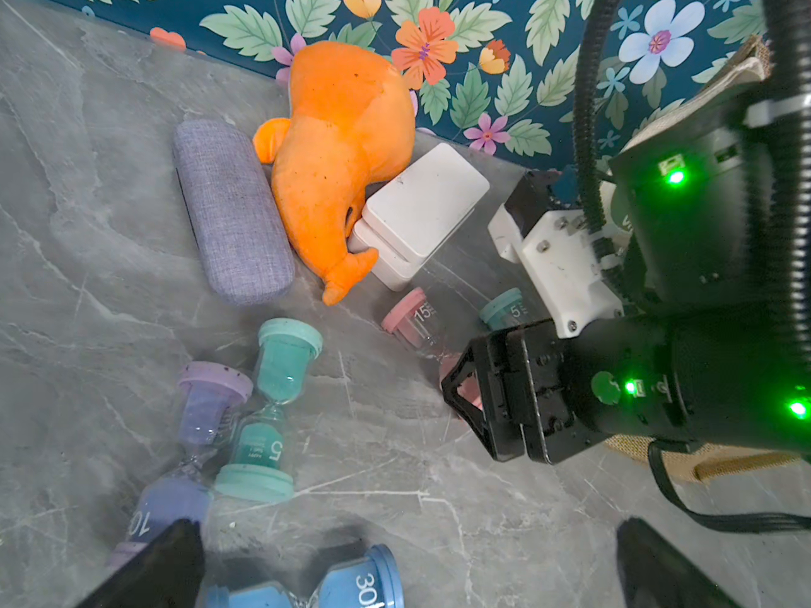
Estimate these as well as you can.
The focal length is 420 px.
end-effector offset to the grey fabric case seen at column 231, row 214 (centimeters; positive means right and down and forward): [-13, +0, +23]
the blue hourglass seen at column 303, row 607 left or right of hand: left
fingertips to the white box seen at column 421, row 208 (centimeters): 30
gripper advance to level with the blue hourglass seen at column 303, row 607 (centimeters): 7
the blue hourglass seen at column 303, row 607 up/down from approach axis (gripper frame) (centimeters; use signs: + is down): +15
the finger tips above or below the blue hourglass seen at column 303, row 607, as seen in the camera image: above
